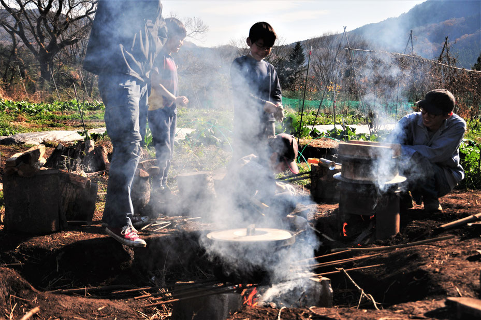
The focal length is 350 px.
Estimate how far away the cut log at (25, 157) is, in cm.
329.3
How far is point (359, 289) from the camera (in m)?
2.589
